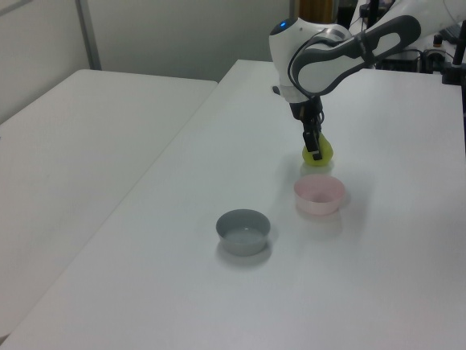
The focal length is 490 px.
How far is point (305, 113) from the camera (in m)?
1.177
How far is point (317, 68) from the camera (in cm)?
98.2
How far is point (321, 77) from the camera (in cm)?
98.9
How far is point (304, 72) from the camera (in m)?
0.998
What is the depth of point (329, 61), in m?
0.970
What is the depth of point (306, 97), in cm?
114.4
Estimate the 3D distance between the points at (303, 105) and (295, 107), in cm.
2.4
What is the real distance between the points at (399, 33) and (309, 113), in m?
0.315
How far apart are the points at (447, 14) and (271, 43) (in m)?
0.357
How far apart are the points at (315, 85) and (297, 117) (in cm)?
19.5
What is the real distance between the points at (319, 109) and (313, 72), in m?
0.205
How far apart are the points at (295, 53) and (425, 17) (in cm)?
28.0
